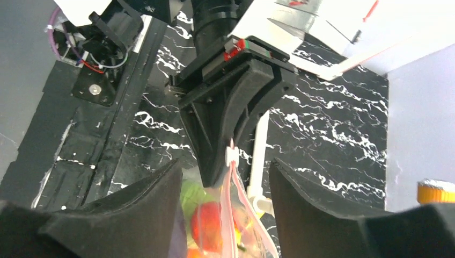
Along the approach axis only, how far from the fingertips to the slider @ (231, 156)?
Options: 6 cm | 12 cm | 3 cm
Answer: 3 cm
